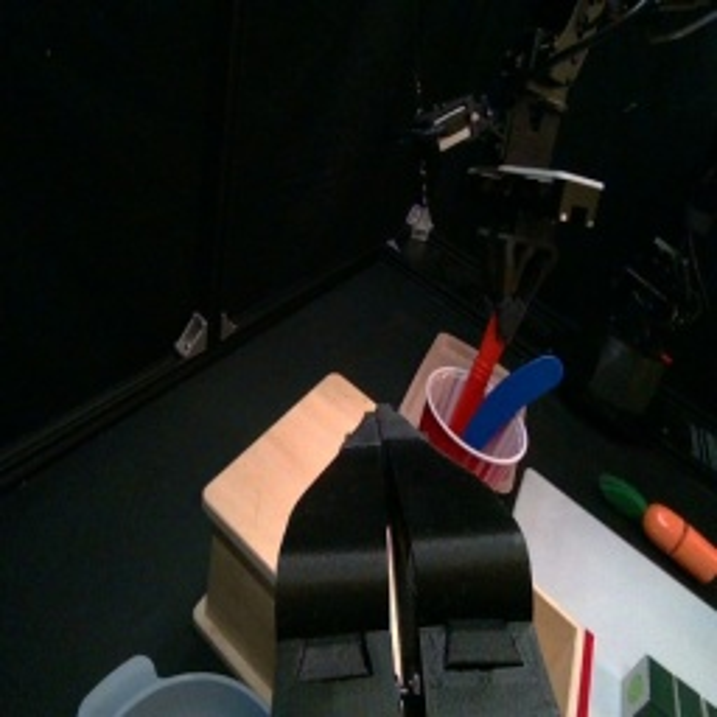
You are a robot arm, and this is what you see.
the spot at pixel <365, 595> depth value	6.9 centimetres.
the spot at pixel <457, 572> depth value	7.0 centimetres.
the spot at pixel <393, 469> depth value	10.7 centimetres.
the spot at pixel <317, 583> depth value	7.0 centimetres.
the spot at pixel <357, 491> depth value	9.3 centimetres.
